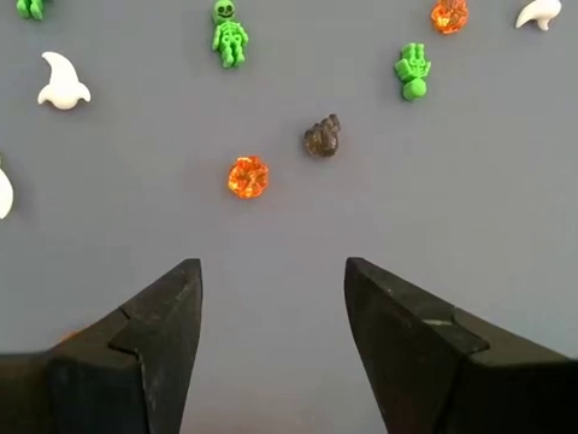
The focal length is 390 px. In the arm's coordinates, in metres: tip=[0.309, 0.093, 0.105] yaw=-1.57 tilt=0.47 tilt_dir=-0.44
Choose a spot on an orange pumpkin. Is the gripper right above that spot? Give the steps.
Orange pumpkin: pixel (247, 177)
Spot straight below the gripper: (211, 263)
Error right in the picture ≈ 0.019 m
Error up in the picture ≈ 0.047 m
Picture right, in the arm's axes = (cos(yaw), sin(yaw)) = (cos(-1.57), sin(-1.57)) = (0.001, -1.000)
Picture up, in the arm's axes = (-sin(yaw), cos(yaw)) = (1.000, 0.001)
Move = error right × picture right + error up × picture up = 0.019 × (0.001, -1.000) + 0.047 × (1.000, 0.001) = (0.047, -0.019) m
Target = tip + move = (0.309, 0.093) + (0.047, -0.019) = (0.356, 0.074) m
Distance to move = √(0.047² + (-0.019)²) = 0.051 m
Lined up (within 0.02 m)? 0.051 ≥ 0.02, so no
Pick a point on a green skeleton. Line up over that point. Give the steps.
Green skeleton: pixel (229, 29)
Spot straight below the gripper: (211, 263)
Error right in the picture ≈ 0.008 m
Error up in the picture ≈ 0.128 m
Picture right, in the arm's axes = (cos(yaw), sin(yaw)) = (cos(-1.57), sin(-1.57)) = (0.001, -1.000)
Picture up, in the arm's axes = (-sin(yaw), cos(yaw)) = (1.000, 0.001)
Move = error right × picture right + error up × picture up = 0.008 × (0.001, -1.000) + 0.128 × (1.000, 0.001) = (0.128, -0.008) m
Target = tip + move = (0.309, 0.093) + (0.128, -0.008) = (0.437, 0.085) m
Distance to move = √(0.128² + (-0.008)²) = 0.128 m
Lined up to begin with (within 0.02 m)? 0.128 ≥ 0.02, so no
